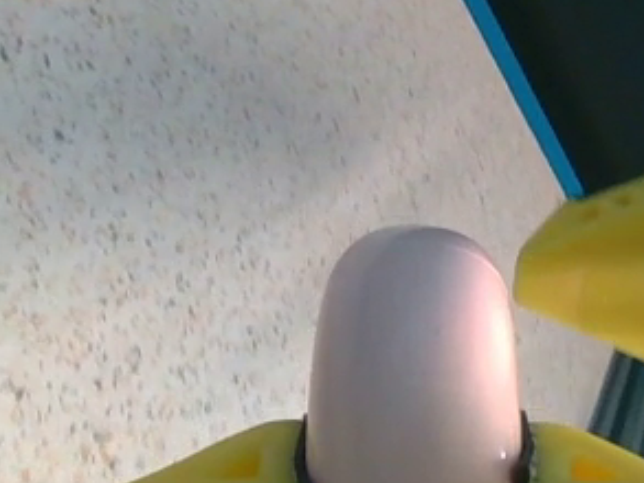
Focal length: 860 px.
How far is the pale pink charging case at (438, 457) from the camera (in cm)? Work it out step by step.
Real size: about 2.0 cm
Edges: (304, 457), (526, 457)
Size in pixels = 526 - 304 = 222 px
Depth = focal length * real size / size in pixels = 860 * 2.0 / 222 = 7.7 cm
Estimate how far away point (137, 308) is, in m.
0.286
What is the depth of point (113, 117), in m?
0.310
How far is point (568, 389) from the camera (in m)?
0.526
